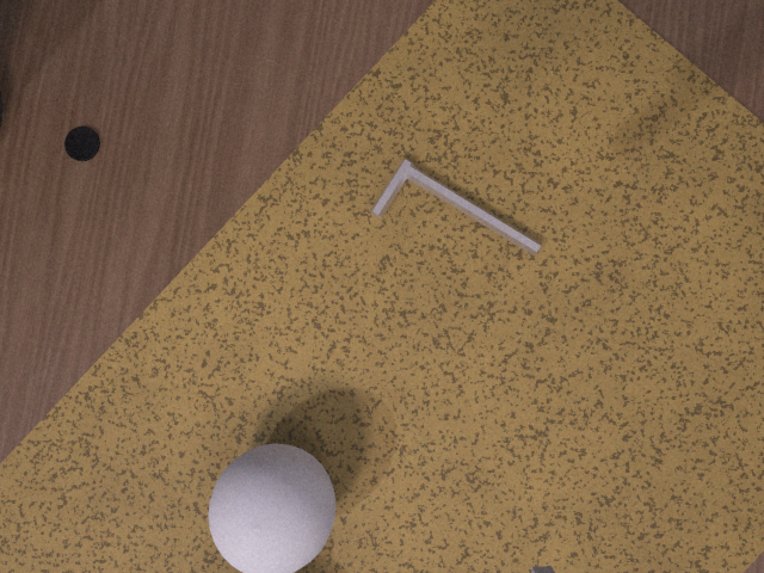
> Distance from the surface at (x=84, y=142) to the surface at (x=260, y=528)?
approximately 22.0 cm
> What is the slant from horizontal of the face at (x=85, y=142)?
approximately 0°
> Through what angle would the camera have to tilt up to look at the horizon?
approximately 85°
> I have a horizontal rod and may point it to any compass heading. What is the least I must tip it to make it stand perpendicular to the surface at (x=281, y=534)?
approximately 68°
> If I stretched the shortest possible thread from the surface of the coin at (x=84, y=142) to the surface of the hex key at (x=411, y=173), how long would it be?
approximately 15.1 cm
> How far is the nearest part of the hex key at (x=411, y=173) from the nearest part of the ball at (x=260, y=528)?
approximately 11.9 cm
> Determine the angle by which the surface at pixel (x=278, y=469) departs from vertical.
approximately 36°
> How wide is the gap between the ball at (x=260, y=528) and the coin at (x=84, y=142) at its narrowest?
approximately 17.8 cm
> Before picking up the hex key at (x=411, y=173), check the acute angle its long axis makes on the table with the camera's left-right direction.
approximately 32°
